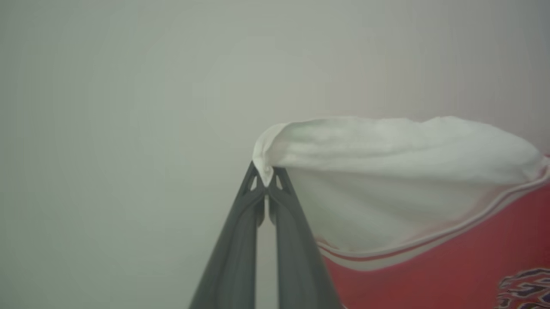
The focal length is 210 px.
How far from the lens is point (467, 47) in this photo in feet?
1.001

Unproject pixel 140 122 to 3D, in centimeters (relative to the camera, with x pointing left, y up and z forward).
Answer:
(18.9, 3.3, 29.9)

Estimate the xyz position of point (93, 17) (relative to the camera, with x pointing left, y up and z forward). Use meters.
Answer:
(0.240, 0.172, 0.269)

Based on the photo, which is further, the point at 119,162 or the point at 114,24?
the point at 119,162

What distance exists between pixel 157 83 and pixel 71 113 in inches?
5.00

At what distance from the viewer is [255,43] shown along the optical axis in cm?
29.5

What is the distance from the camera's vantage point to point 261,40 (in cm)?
29.6

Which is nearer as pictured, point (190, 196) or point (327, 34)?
point (327, 34)

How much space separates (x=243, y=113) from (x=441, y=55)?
0.308 metres

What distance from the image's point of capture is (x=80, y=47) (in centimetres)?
27.4

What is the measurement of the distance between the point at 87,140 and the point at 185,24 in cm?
21.4

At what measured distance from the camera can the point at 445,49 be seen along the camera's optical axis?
30.4cm

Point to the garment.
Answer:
[386,171]

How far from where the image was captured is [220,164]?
32.7 cm

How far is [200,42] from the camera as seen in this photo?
11.35 inches

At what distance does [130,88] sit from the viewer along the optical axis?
0.290m

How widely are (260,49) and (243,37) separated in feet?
0.095
